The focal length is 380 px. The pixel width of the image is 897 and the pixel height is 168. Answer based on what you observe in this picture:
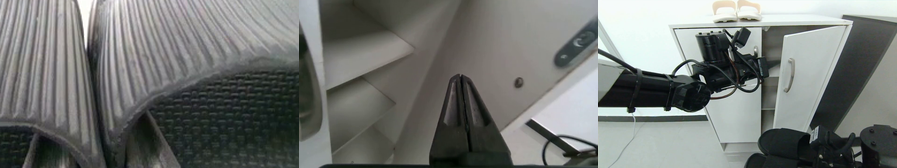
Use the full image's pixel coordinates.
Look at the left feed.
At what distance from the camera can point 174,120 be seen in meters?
0.110

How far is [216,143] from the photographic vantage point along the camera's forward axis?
108mm

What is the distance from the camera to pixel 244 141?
0.112 metres

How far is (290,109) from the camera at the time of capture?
12.3 cm

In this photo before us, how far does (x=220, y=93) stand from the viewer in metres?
0.117

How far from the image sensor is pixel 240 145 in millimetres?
110
